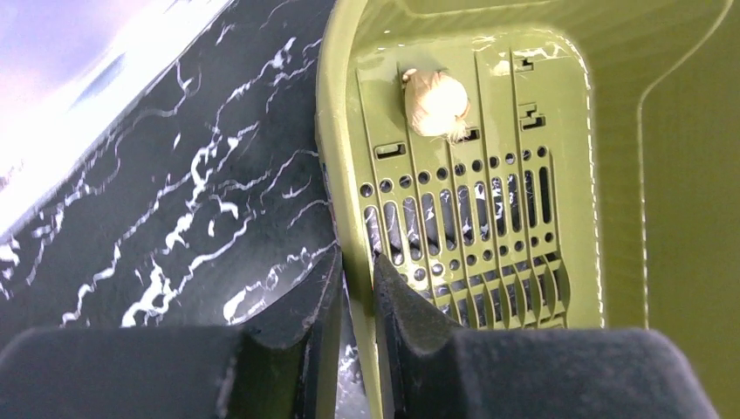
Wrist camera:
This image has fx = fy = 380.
The distance between the lens and pixel [640, 162] is 303 millimetres.
In camera coordinates, pixel [730, 281] has a depth of 254 millimetres.
The depth of pixel [729, 139] is 249 millimetres.
From the lens, pixel [547, 58] is about 302 millimetres away.
The distance from the camera to pixel [218, 229] is 289 millimetres.
Looking through the camera, pixel [627, 50] is about 284 millimetres away.
The camera is separated from pixel [495, 308] by 312 millimetres.
